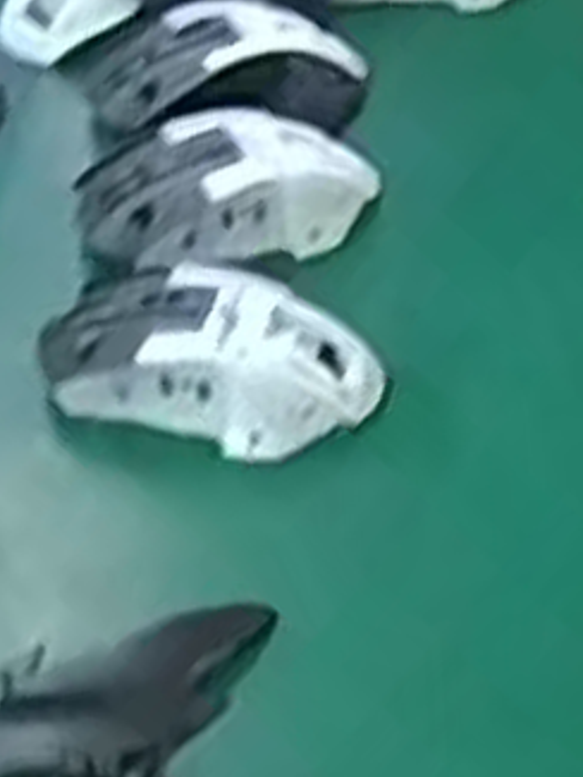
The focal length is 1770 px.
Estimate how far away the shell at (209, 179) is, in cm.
68.3
